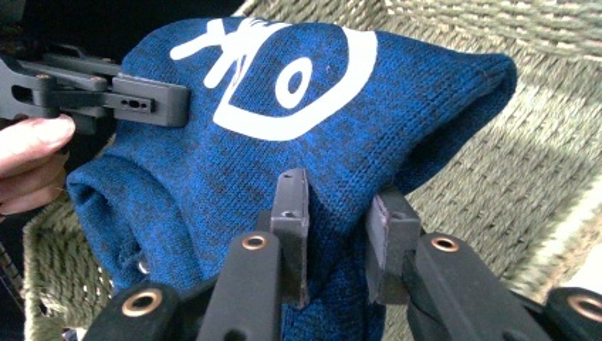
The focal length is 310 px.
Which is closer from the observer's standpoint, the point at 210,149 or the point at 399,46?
the point at 399,46

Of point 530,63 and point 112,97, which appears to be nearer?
point 112,97

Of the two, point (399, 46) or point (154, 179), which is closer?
point (399, 46)

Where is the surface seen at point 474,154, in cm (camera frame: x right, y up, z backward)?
(12.8, 1.2, -22.5)

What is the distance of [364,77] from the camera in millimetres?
96

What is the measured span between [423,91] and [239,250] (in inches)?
2.44

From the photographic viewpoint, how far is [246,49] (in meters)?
0.170

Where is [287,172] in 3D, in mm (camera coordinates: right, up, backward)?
(-4, -1, -98)

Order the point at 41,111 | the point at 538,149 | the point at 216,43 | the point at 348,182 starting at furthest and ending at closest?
1. the point at 538,149
2. the point at 216,43
3. the point at 41,111
4. the point at 348,182

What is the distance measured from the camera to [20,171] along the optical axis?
18.7 cm

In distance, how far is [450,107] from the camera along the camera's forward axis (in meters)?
0.081

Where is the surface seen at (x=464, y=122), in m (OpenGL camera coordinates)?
(0.052, 0.015, -0.097)

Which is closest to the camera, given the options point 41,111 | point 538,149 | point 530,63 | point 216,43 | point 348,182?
point 348,182

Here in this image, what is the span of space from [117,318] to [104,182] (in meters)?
0.140

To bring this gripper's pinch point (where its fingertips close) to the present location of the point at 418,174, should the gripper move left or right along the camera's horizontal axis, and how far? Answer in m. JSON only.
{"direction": "right", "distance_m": 0.035}

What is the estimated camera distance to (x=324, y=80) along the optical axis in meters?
0.114

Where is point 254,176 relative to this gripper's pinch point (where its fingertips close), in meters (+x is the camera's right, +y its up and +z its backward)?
(-0.028, 0.004, -0.015)

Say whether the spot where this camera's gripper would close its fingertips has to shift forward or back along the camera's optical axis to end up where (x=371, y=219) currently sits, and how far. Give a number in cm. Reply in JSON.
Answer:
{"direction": "back", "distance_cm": 2.8}

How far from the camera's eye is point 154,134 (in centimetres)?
18.9

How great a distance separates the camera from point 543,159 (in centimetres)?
20.2

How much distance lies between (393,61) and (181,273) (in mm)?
115

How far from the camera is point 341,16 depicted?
311 millimetres

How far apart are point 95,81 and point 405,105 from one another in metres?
0.163

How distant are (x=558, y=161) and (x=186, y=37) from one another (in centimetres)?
25.0

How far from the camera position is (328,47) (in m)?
0.119

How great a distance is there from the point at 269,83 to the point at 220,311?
0.118m

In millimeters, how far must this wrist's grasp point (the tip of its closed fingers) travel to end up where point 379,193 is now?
30
